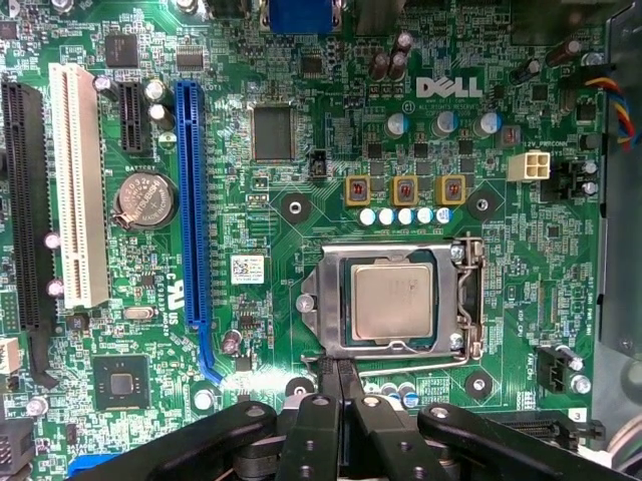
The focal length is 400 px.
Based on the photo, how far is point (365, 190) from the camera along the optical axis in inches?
5.99

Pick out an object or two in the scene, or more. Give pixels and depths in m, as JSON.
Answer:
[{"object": "metal-framed socket", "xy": [319, 301], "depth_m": 0.158}, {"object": "round coin battery", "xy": [145, 197], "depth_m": 0.149}, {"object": "cpu", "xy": [392, 300], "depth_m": 0.157}, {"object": "dark square chip", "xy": [273, 132], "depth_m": 0.155}]

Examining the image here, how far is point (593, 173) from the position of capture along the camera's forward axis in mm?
151

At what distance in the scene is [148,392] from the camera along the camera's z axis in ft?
0.527

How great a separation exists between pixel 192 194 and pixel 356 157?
65 millimetres

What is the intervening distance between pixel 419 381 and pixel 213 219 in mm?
108

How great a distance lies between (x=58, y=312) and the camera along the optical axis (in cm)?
15.7

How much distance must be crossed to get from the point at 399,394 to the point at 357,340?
0.098 ft

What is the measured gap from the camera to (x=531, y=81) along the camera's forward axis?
158 mm

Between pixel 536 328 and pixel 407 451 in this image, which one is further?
pixel 536 328

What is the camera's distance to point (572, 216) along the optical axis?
16.3cm

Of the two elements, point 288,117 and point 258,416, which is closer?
point 258,416

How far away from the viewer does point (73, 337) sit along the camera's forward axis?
15.7 centimetres

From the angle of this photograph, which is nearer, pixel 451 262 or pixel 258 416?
pixel 258 416

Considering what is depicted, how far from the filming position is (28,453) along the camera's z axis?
157 mm

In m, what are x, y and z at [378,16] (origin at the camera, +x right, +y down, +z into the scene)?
(0.021, -0.083, 0.140)

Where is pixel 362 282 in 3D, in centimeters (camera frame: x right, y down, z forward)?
(1.7, 1.3, 15.6)

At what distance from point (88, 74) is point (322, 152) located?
3.56 inches
